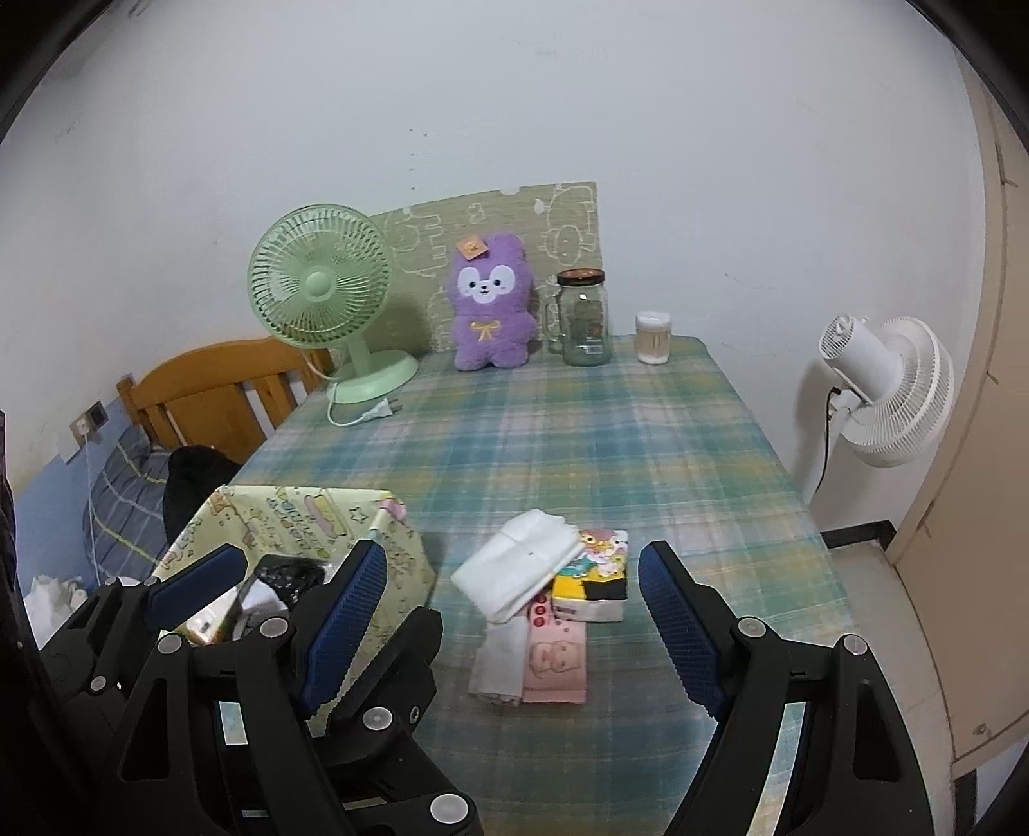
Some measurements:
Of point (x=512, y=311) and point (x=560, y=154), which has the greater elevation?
It's point (x=560, y=154).

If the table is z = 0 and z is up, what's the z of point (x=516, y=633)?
It's 16 millimetres up.

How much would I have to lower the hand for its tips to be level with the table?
The drop is 154 millimetres.

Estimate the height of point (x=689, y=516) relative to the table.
It's 0 millimetres up.

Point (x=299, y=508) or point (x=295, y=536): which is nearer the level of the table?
It's point (x=295, y=536).

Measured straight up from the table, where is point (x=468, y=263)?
It's 166 millimetres up.

